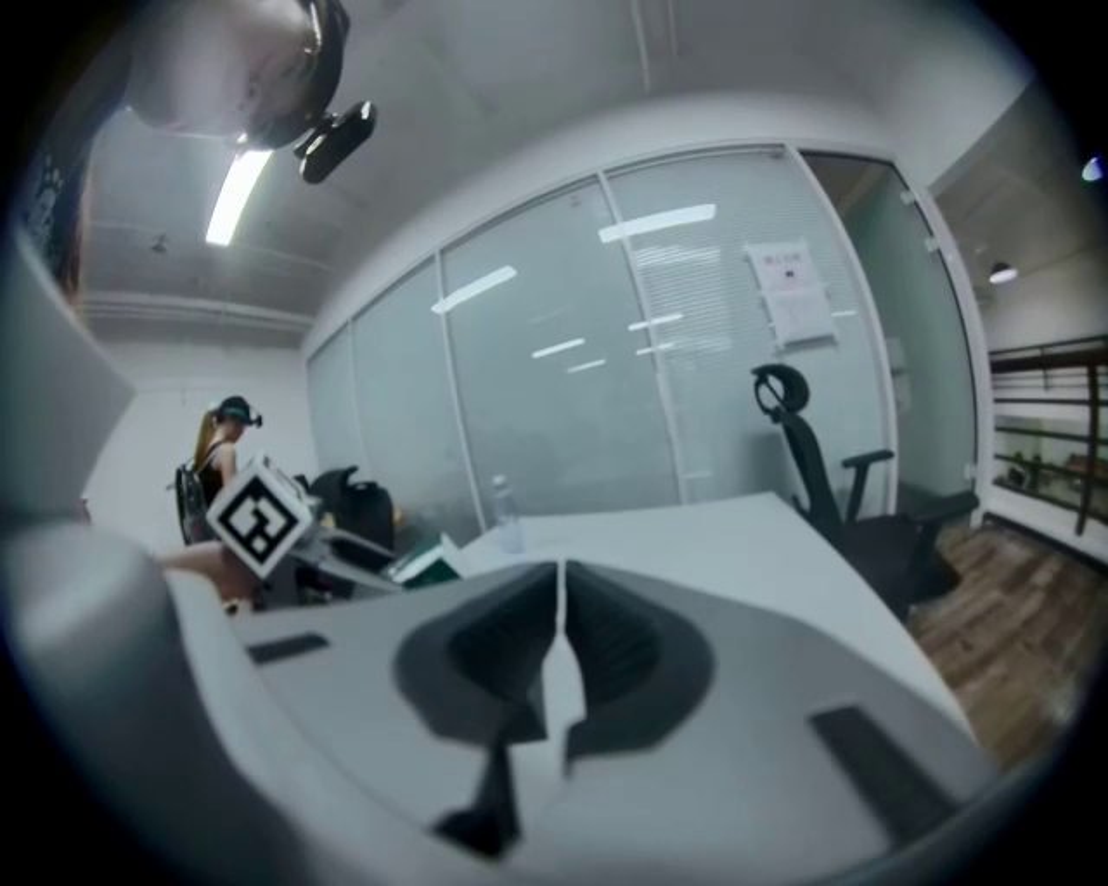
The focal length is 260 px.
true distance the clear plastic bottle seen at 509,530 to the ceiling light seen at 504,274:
50.5 inches.
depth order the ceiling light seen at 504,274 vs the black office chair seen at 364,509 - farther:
The ceiling light.
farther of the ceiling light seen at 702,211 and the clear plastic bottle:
The ceiling light.
